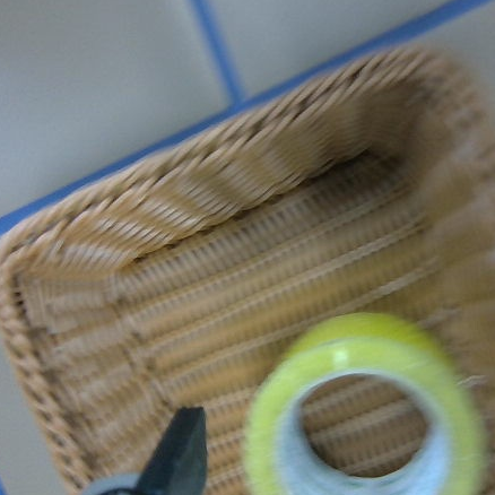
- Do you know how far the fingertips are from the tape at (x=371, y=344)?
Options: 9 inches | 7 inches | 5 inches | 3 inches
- 3 inches
